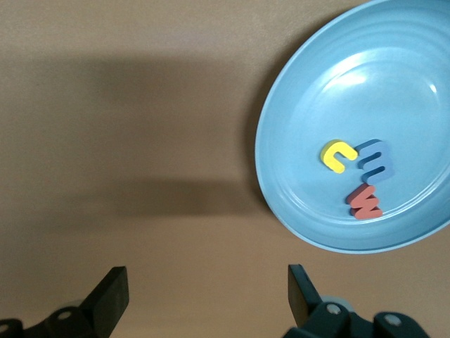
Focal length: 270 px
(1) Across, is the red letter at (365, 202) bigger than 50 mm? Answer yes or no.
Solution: no
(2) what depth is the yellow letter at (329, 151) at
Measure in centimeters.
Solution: approximately 21.5 cm
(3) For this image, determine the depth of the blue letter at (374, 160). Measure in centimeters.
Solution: approximately 22.0 cm
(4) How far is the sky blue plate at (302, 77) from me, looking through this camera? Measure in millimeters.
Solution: approximately 192 mm
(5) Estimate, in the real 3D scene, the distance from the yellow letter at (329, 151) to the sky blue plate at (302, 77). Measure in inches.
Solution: approximately 2.4 in
